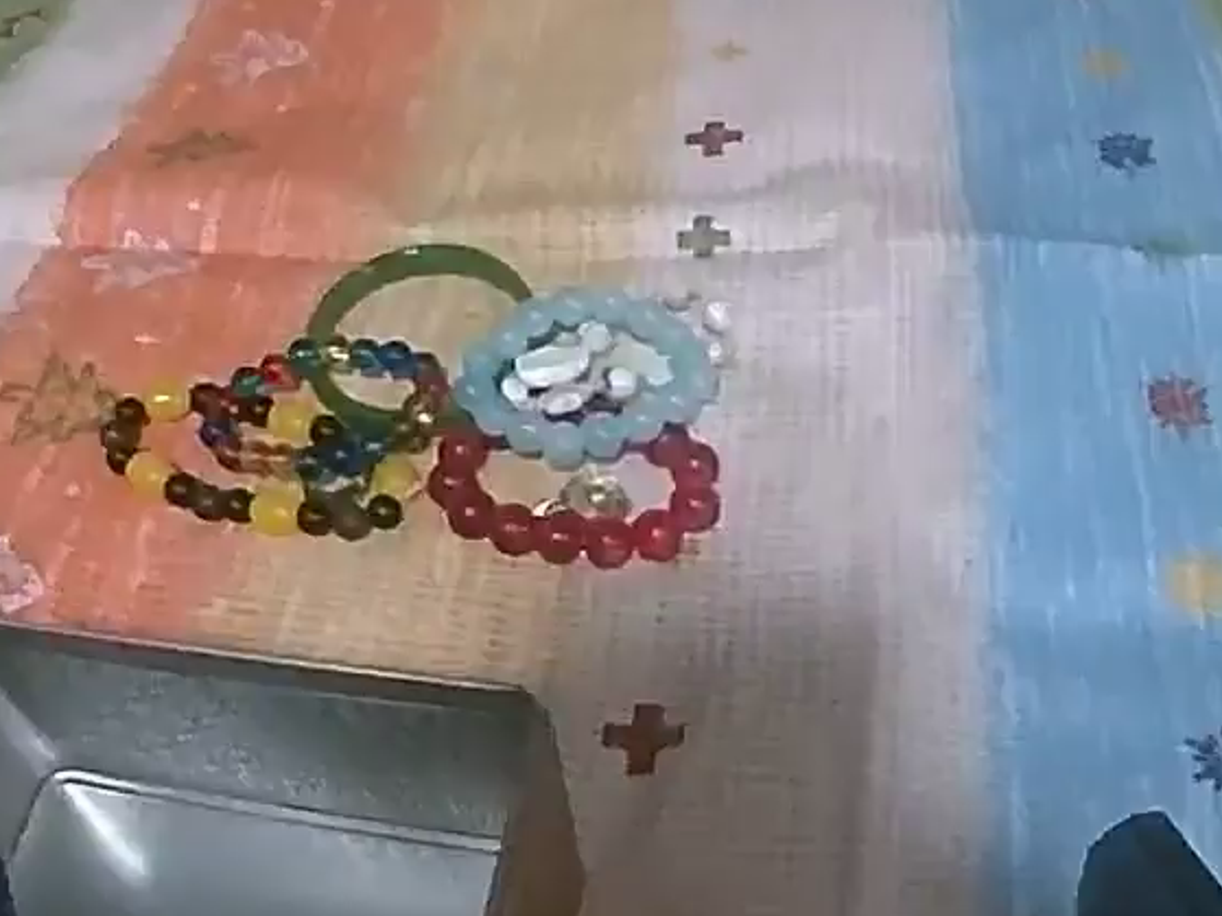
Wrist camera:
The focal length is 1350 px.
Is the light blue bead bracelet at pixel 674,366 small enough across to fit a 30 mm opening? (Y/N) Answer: N
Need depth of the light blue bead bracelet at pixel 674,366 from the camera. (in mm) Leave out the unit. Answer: 382
